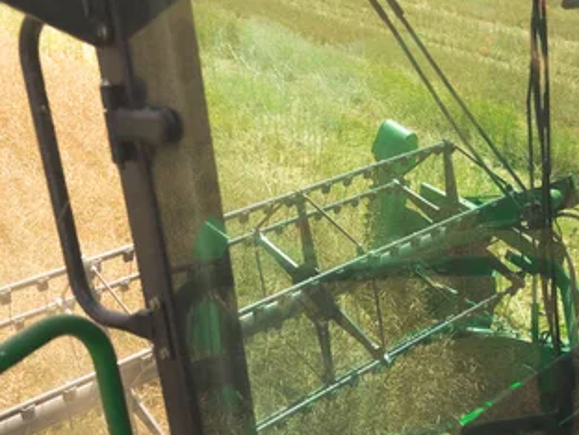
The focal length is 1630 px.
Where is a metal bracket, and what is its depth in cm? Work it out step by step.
Pixel: (60, 192)
Edges: (23, 21), (108, 326)
Span in the image = sqrt((108 - 23)**2 + (326 - 21)**2) = 317 px
Real span ~ 45.0 cm
Depth = focal length * real span / span in the image = 1630 * 45.0 / 317 = 231.4 cm
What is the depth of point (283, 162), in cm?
212.0
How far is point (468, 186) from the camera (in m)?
1.990
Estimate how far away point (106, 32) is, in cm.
215.2
